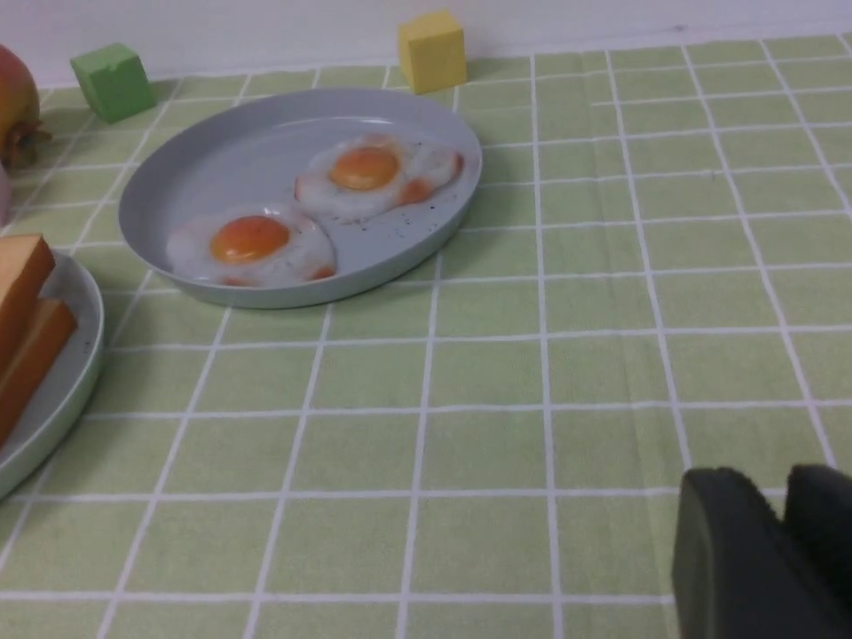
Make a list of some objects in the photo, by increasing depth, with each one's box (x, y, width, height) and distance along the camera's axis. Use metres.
- fried egg: [166, 204, 170, 84]; 0.382 m
- fried egg: [295, 134, 169, 90]; 0.420 m
- gray plate: [118, 89, 365, 219]; 0.466 m
- yellow cube: [398, 10, 70, 84]; 0.488 m
- green cube: [71, 43, 85, 81]; 0.507 m

